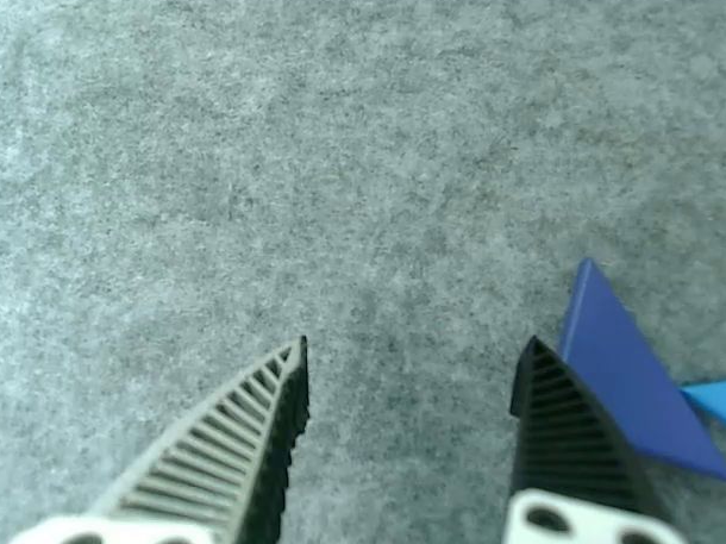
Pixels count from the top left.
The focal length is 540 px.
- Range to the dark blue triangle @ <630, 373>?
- 130 millimetres
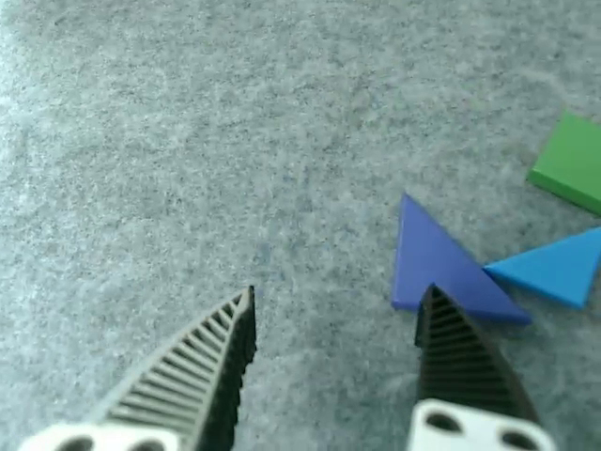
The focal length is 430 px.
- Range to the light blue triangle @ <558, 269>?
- 136 millimetres
